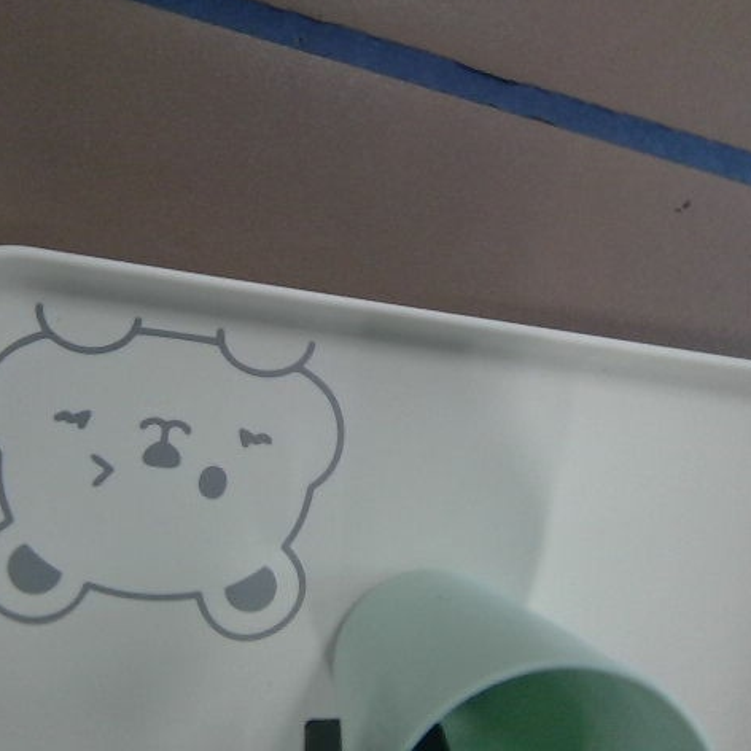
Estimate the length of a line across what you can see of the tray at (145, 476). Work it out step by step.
Actual span ≈ 12.6 cm
Edges: (323, 296), (323, 716)
Span in the image = 716 - 296 = 420 px
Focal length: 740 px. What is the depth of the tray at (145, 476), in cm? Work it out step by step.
Distance = focal length × actual span / span in the image = 740 × 12.6 / 420 = 22.2 cm
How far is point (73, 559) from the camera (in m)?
0.207
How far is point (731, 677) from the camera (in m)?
0.242
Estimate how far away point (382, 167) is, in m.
0.214
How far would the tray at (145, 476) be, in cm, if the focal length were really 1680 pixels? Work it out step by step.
Distance = focal length × actual span / span in the image = 1680 × 12.6 / 420 = 50.4 cm
